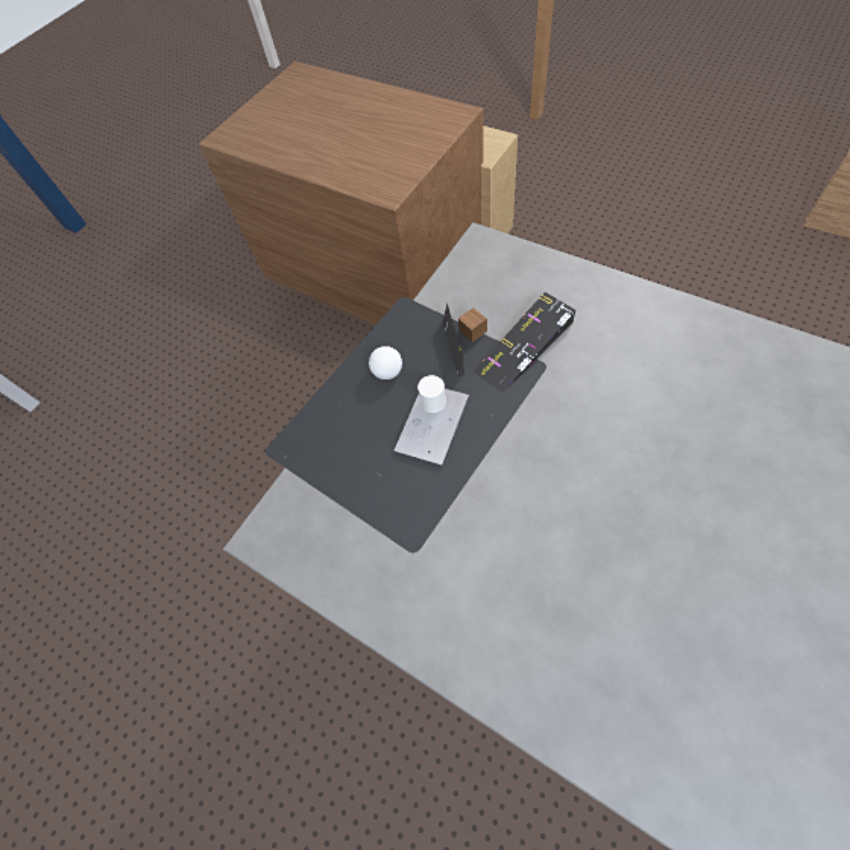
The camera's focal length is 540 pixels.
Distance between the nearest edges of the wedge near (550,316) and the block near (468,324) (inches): 1.5
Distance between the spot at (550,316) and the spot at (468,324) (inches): 5.7
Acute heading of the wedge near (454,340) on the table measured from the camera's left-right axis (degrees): 79
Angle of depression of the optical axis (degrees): 60
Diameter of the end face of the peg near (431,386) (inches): 1.6
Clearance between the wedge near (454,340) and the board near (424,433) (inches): 1.4
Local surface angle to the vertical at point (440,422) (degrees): 90
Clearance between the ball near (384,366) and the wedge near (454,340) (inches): 3.7
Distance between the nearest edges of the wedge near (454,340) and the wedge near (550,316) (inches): 0.6
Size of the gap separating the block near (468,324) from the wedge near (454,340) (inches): 0.5
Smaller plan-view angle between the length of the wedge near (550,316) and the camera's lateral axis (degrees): 46
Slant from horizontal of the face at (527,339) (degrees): 10
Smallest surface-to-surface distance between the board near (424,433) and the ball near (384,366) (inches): 1.8
